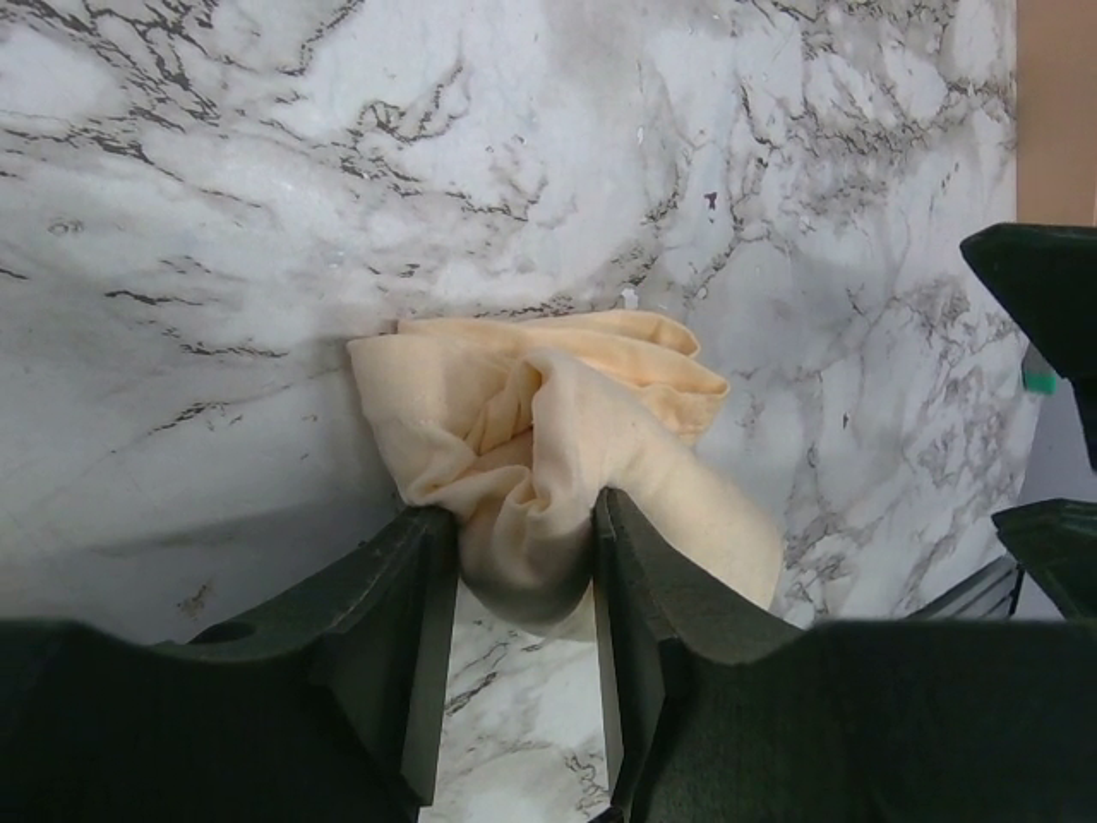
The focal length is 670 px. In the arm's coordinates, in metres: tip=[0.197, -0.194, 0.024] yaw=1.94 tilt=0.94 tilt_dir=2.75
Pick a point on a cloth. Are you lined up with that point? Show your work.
Cloth: pixel (504, 424)
Spot straight below the gripper: (470, 483)
Offset right in the picture ≈ -0.005 m (as if seen from straight overhead; perspective puts the point's pixel right of the landing spot)
Offset up in the picture ≈ 0.020 m
Picture right, in the arm's axes = (cos(yaw), sin(yaw)) = (cos(1.94), sin(1.94)) = (-0.361, 0.933)
Picture up, in the arm's axes = (-sin(yaw), cos(yaw)) = (-0.933, -0.361)
Move = offset right × picture right + offset up × picture up = -0.005 × (-0.361, 0.933) + 0.020 × (-0.933, -0.361) = (-0.017, -0.012) m
New position = tip + move = (0.197, -0.194) + (-0.017, -0.012) = (0.180, -0.206) m
Length of the move = √((-0.017)² + (-0.012)²) = 0.021 m
Lined up (within 0.02 m)? 0.021 ≥ 0.02, so no
